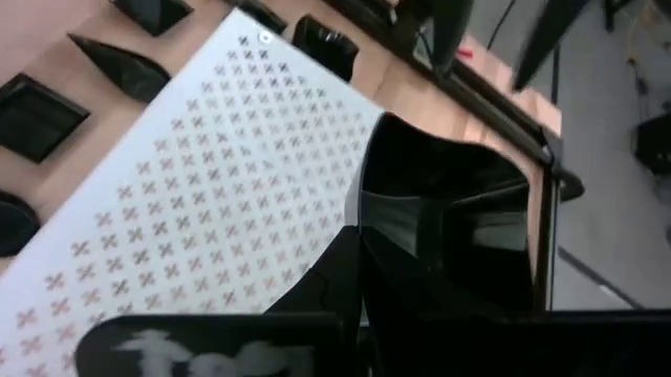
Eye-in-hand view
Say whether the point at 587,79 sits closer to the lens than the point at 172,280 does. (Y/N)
N

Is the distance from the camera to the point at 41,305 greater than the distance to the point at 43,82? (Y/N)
N

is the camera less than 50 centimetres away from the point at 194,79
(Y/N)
Y

